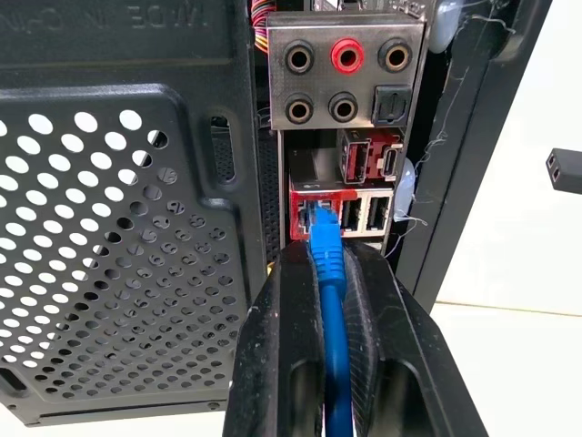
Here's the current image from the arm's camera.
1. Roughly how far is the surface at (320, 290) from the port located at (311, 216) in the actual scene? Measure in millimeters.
34 millimeters
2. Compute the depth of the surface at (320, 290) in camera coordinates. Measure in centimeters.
8.1 centimeters
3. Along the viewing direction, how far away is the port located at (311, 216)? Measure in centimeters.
11.0 centimeters
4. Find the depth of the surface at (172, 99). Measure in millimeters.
92 millimeters
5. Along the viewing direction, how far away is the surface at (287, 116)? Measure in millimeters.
99 millimeters
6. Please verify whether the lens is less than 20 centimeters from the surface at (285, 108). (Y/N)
Y
